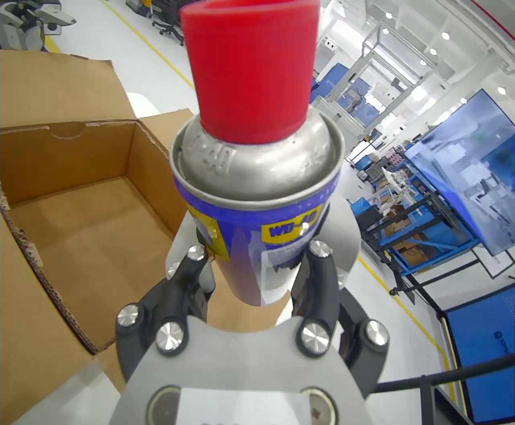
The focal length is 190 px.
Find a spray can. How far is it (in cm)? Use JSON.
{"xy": [256, 164], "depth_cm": 5.9}
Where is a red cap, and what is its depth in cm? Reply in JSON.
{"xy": [251, 52], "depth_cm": 4.3}
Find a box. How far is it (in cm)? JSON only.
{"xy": [93, 208], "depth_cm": 37.3}
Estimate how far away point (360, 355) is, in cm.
6.1
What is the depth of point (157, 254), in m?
0.39
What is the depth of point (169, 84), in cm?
234.1
